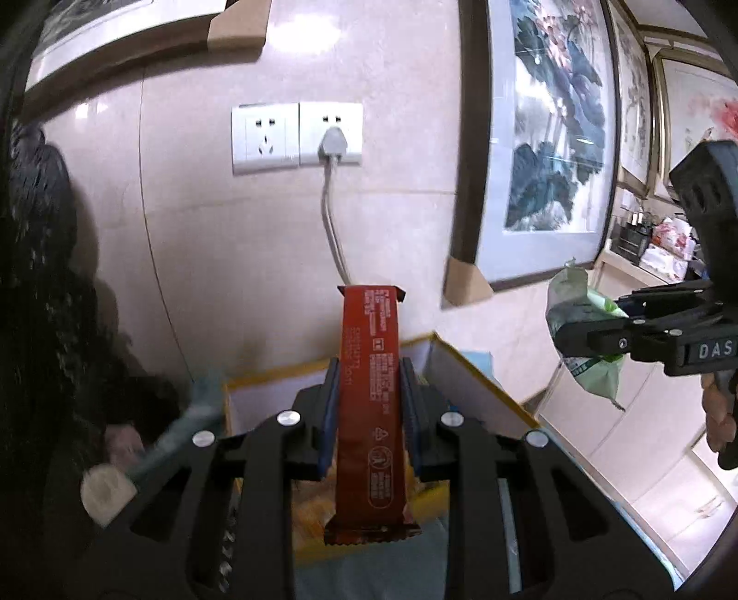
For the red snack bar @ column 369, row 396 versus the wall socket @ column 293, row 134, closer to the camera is the red snack bar.
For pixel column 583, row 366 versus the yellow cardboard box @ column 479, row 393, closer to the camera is pixel column 583, row 366.
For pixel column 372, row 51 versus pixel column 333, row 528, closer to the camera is pixel column 333, row 528.
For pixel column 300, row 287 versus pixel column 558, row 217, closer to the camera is pixel column 300, row 287.
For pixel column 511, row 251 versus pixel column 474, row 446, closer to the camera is pixel column 474, row 446.
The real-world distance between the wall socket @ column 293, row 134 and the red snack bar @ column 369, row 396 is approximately 320 millimetres.
